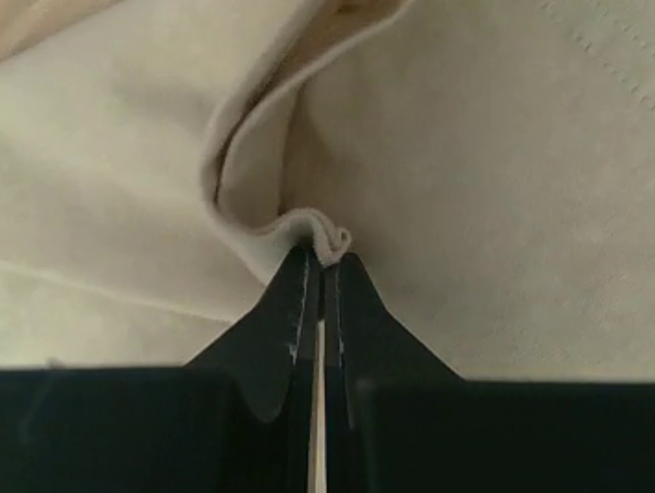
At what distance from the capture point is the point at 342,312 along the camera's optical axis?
109 millimetres

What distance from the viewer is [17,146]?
0.637 feet

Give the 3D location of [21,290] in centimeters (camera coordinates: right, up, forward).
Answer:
(-8.9, -1.3, 21.1)

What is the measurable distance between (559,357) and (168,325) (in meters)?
0.101

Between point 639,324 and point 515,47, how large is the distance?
0.204ft

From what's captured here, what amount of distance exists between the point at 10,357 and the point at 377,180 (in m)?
0.131

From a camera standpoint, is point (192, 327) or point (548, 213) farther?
point (192, 327)

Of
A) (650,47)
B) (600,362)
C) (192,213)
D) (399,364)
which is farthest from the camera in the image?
(192,213)

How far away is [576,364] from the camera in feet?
0.517

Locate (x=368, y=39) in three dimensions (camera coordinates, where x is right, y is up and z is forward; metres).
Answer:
(0.009, 0.045, 0.153)

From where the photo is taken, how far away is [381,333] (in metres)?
0.101

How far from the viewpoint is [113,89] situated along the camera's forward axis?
0.177 metres

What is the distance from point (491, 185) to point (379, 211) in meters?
0.027

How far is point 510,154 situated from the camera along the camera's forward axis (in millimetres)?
149

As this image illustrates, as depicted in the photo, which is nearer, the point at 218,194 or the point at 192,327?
the point at 218,194

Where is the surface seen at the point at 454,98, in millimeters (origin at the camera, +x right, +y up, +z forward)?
(27, 31, 150)

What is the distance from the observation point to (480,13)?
143 mm

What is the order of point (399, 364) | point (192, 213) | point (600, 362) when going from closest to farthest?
point (399, 364), point (600, 362), point (192, 213)

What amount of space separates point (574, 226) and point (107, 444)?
0.428 feet

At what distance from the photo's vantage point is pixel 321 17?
154mm

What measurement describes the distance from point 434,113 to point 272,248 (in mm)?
49

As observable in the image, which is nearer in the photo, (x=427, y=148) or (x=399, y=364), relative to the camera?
(x=399, y=364)

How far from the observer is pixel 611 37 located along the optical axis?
0.444 ft
